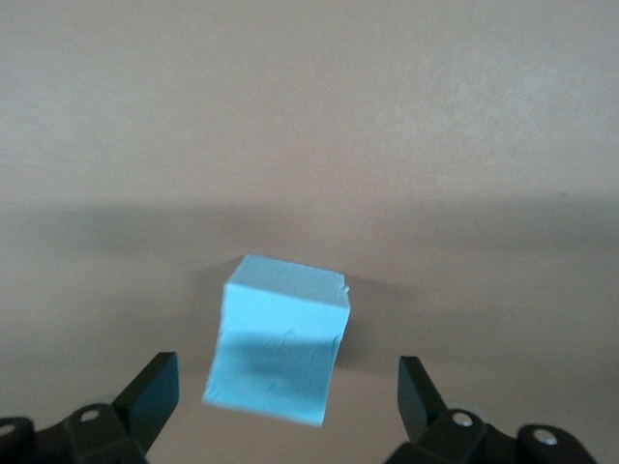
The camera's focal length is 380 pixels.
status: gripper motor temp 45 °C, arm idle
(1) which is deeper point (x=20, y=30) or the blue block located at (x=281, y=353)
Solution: Point (x=20, y=30)
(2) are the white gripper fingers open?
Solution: They're open, but they're black, not white.
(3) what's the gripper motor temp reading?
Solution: 45 °C
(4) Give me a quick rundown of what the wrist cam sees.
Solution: A light blue block sits on a plain beige-grey surface, slightly rotated, between two black gripper fingers. The fingers come in from the bottom left and bottom right and are open. Soft shadows fall across the surface and the block, and no other objects are in view.
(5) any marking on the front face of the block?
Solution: A darker shadow band across it, plus a small squiggly mark.
